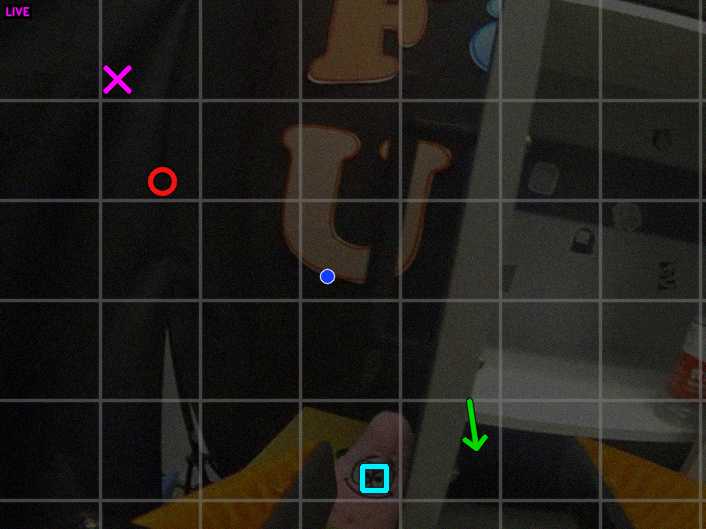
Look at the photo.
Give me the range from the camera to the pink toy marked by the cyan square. It's roughly 52.2 cm from the lens.
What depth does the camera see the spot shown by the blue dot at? The camera is 86.2 cm from the spot shown by the blue dot.
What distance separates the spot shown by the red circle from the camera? The depth is 84.8 cm.
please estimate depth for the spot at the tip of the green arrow 60.6 cm from the camera.
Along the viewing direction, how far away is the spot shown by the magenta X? It's 71.6 cm away.
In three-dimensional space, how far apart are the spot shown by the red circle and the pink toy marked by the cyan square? Close to 69.5 cm.
